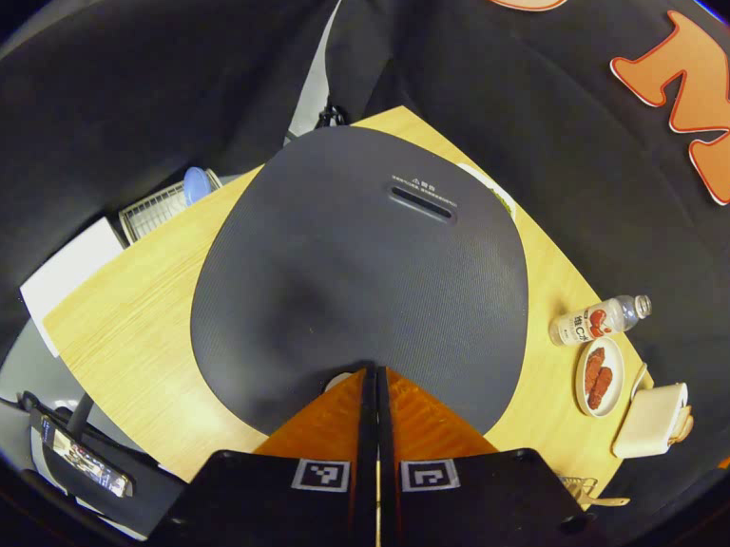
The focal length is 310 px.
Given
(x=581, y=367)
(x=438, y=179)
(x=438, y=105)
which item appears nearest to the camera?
(x=438, y=179)

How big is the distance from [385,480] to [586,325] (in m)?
0.475

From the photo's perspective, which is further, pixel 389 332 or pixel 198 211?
pixel 198 211

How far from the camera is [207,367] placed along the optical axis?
0.137 meters

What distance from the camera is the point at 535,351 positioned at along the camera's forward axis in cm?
43.0

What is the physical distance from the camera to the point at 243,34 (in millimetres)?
440

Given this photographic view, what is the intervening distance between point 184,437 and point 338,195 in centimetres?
32.6

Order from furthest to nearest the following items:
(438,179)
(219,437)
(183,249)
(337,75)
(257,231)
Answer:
(337,75)
(183,249)
(219,437)
(438,179)
(257,231)

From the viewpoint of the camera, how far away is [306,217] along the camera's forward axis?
0.176 m

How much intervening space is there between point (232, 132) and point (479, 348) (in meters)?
0.980

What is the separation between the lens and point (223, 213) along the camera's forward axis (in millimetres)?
375

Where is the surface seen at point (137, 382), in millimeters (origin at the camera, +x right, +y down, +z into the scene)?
(-250, 143, 247)

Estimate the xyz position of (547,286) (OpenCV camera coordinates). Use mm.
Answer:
(349, 34, 510)

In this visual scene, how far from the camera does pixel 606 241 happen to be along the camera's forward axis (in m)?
0.518

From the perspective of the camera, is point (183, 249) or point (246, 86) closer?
point (183, 249)

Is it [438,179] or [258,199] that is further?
[438,179]

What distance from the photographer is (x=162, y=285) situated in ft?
1.007

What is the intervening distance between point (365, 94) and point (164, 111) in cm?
60.7

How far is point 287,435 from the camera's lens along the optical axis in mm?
91

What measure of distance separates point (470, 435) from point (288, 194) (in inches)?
6.75

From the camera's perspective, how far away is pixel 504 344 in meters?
0.192

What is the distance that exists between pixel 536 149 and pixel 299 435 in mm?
685

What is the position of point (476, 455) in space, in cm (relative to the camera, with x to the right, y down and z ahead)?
(3.2, 6.2, 7.0)
